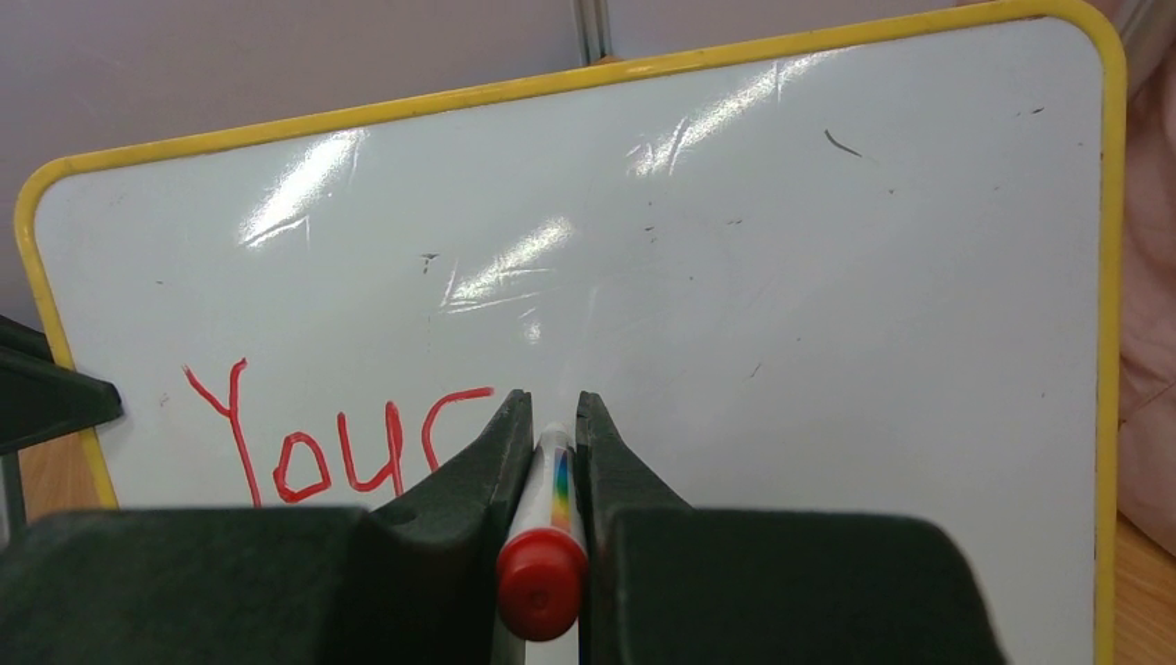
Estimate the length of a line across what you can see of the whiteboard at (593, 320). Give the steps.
Actual size ≈ 34.8 cm
Edge pixels: (41, 308), (1114, 333)
Size in pixels = √((1114 - 41)² + (333 - 308)²) = 1073 px
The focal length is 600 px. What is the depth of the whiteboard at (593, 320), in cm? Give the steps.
Distance = focal length · actual size / size in pixels = 600 · 34.8 / 1073 = 19.5 cm
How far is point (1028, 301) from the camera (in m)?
0.18
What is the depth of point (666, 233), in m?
0.18
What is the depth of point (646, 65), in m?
0.17
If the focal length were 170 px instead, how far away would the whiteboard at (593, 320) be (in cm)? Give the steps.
Distance = focal length · actual size / size in pixels = 170 · 34.8 / 1073 = 5.5 cm
